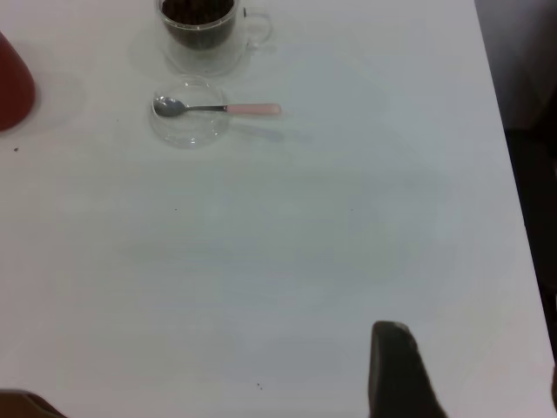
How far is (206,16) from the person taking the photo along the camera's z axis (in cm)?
55.2

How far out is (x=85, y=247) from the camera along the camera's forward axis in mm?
492

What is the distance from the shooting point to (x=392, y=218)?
1.665 ft

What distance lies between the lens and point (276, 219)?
0.51 m

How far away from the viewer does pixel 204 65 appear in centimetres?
58.8

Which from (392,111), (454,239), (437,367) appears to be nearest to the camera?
(437,367)

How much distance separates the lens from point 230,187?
522 mm

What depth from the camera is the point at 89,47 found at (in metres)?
0.60

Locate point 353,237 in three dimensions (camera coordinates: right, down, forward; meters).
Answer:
(0.075, 0.022, 0.499)

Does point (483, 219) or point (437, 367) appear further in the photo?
point (483, 219)

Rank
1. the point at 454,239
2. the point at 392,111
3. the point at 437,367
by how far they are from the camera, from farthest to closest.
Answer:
1. the point at 392,111
2. the point at 454,239
3. the point at 437,367

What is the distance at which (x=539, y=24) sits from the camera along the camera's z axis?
90.2cm

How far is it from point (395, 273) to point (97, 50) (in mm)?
405

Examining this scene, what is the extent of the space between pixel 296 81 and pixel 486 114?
205 millimetres

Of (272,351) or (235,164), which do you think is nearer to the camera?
(272,351)

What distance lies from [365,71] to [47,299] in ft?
1.31

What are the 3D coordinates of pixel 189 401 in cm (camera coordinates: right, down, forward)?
(-6.8, 15.3, 43.2)

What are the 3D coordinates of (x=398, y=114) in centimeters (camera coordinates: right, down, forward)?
(13.2, -10.5, 56.3)

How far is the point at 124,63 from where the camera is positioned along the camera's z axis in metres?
0.59

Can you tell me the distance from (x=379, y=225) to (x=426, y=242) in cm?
4.6

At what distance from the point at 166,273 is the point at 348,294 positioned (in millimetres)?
165

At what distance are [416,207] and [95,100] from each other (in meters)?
0.35

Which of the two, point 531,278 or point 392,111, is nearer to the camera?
point 531,278
